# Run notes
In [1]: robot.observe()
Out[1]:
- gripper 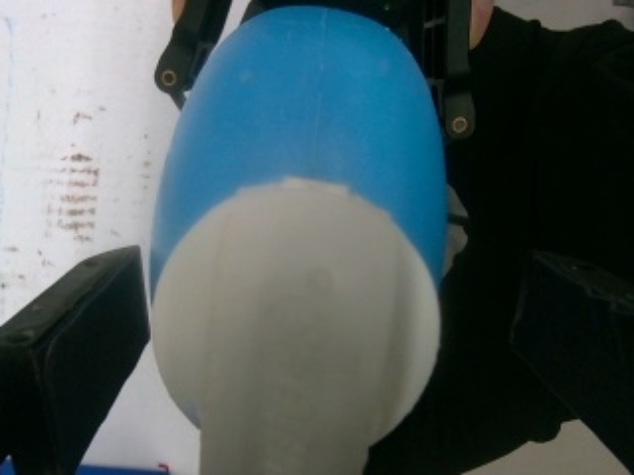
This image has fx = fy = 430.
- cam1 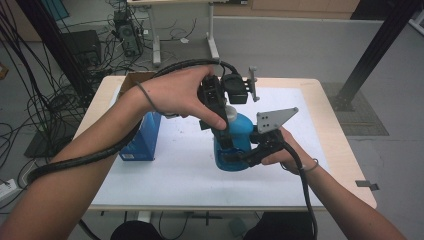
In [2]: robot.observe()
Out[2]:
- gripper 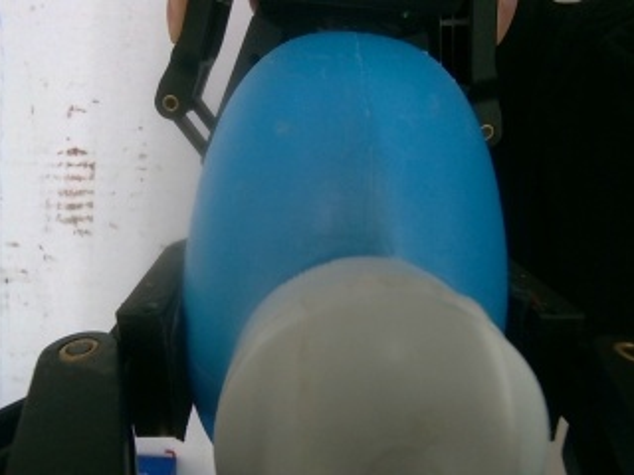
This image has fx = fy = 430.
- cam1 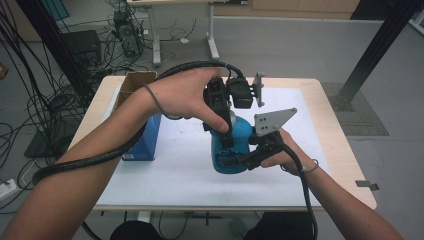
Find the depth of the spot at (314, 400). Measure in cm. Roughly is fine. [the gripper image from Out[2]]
5 centimetres
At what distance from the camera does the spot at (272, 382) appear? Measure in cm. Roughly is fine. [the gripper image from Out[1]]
6 centimetres
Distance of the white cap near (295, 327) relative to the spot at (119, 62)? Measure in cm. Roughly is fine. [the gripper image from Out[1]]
36 centimetres
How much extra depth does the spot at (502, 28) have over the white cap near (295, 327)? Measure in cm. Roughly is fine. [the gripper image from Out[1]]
42 centimetres
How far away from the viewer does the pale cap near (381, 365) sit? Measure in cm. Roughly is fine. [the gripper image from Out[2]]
5 centimetres
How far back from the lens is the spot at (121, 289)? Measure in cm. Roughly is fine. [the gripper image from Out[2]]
36 centimetres
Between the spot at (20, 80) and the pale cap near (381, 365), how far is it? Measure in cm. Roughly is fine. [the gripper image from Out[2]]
40 centimetres
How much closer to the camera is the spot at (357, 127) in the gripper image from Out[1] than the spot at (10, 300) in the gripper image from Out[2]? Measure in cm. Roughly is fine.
28 centimetres
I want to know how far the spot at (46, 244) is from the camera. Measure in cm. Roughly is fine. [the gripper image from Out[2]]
35 centimetres
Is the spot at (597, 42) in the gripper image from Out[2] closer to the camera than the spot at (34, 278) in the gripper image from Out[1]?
no
